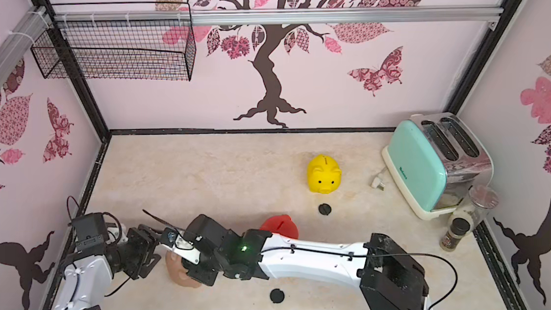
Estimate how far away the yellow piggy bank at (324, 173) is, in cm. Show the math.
Real size ≈ 11.6 cm
Edge pixels: (324, 153), (324, 193)
Size in the image = 193 - 153 = 40 px
Focal length ≈ 360 px
Distance = focal length * real size / size in the image = 360 * 11.6 / 40 = 104.4 cm
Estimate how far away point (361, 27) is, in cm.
100.7
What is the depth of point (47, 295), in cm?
92.1
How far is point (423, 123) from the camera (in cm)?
100.2
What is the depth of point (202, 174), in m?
1.117
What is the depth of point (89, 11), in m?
0.926
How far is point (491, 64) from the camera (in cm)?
104.3
